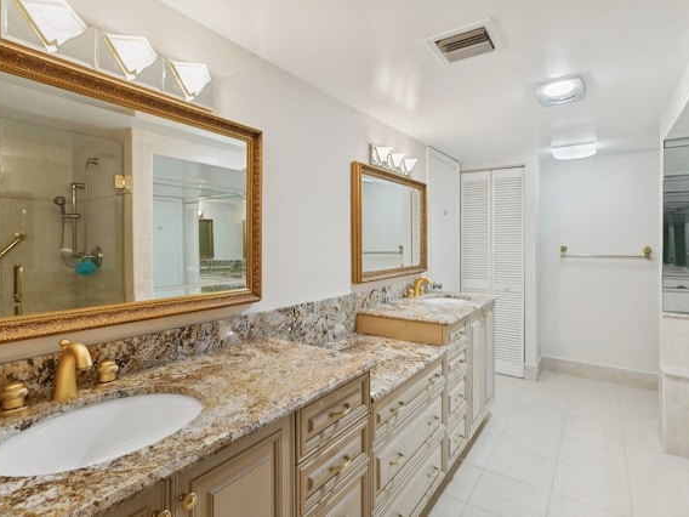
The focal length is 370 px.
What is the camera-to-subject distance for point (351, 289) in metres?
2.39

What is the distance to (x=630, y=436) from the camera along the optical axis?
9.08 ft

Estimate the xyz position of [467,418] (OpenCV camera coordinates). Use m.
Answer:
(0.80, 1.04, 2.46)

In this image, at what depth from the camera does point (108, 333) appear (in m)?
1.22

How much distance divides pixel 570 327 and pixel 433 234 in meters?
1.93

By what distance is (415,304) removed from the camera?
274 centimetres

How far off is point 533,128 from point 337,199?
5.62ft

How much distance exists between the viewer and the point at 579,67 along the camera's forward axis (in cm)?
187

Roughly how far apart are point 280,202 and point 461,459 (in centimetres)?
202

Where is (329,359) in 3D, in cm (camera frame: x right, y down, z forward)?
(-6, 38, 141)

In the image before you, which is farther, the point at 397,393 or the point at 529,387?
the point at 529,387

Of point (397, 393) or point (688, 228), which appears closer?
point (397, 393)

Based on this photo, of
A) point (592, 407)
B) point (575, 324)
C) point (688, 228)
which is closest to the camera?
point (688, 228)

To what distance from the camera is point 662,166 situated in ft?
8.61

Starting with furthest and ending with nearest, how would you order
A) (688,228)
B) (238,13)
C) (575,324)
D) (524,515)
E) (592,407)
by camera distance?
(575,324) > (592,407) > (688,228) > (524,515) > (238,13)

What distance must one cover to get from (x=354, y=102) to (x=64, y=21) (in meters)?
1.51

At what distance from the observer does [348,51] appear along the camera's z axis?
66.6 inches

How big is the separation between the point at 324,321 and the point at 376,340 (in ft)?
1.14

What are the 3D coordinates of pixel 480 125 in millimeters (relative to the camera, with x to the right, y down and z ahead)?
(1006, -981, 2790)

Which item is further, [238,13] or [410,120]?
[410,120]

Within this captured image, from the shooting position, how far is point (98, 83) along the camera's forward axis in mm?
1169

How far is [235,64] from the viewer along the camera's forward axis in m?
1.63

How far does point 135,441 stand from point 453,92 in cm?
221
